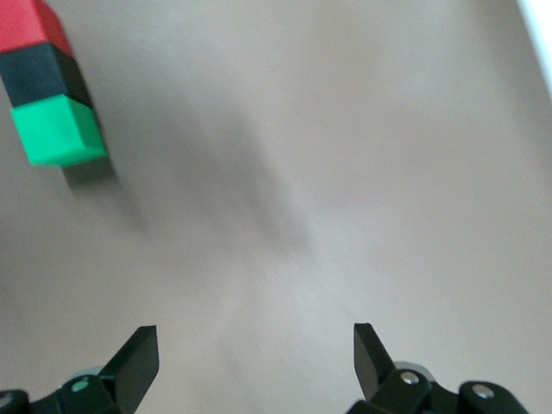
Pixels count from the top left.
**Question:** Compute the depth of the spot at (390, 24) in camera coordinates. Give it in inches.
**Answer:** Looks like 10.5 inches.

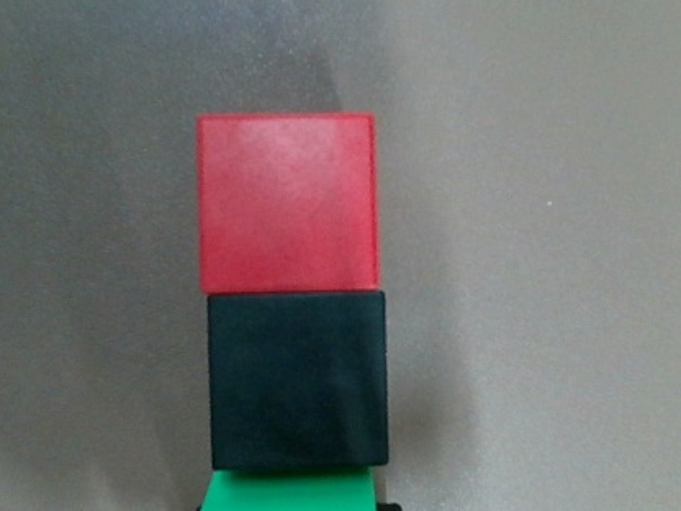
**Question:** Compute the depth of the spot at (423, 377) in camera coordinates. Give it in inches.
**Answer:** Looks like 6.4 inches.

